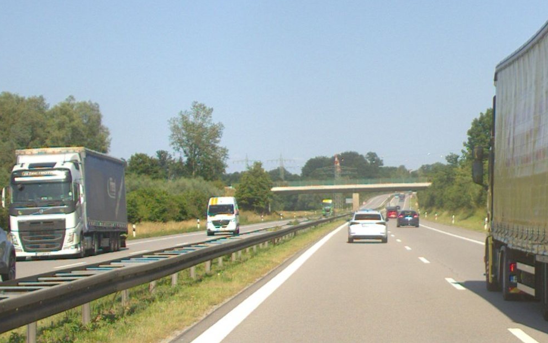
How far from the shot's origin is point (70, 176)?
70069 millimetres

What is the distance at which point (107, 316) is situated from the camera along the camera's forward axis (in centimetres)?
2493

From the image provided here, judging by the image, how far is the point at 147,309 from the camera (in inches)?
1049

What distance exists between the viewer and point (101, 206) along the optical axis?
70139 mm

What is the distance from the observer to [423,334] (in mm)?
22558

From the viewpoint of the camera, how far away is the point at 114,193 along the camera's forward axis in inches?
2917

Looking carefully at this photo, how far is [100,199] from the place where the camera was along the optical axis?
70605 millimetres

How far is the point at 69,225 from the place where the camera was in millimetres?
70091
